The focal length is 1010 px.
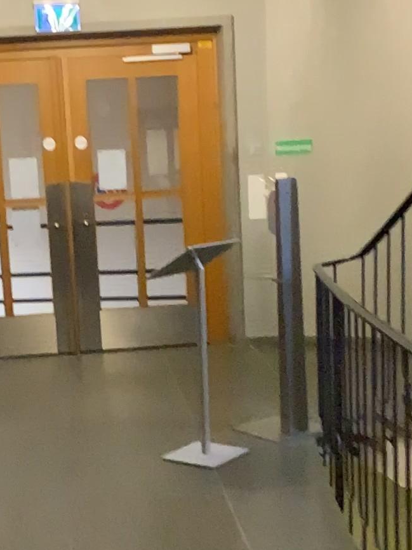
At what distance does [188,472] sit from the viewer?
189 inches

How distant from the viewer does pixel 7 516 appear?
4261 mm

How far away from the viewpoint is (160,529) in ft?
13.3

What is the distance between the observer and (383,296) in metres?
4.90

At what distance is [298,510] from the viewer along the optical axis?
426 cm
